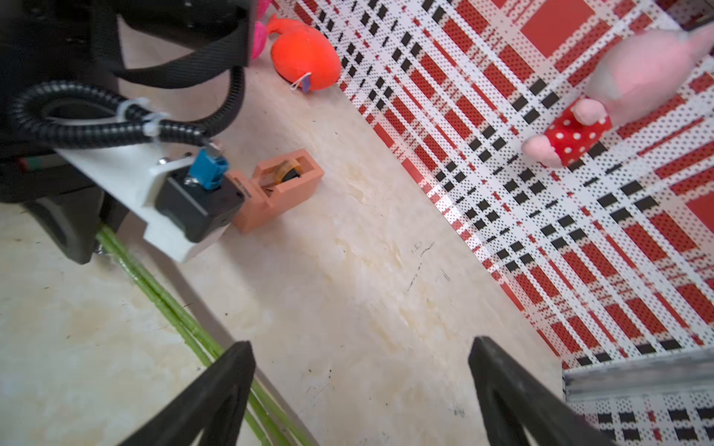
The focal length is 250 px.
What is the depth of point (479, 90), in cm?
49.1
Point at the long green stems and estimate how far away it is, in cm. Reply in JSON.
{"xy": [170, 309], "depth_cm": 19.3}
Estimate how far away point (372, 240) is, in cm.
40.8
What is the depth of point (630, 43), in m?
0.299
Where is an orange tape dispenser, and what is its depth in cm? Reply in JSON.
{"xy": [282, 189], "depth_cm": 29.1}
